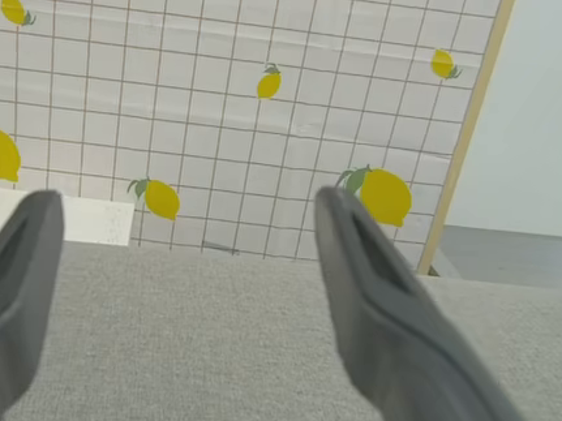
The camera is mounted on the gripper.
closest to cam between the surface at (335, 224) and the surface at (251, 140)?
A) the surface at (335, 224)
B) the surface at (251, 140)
A) the surface at (335, 224)
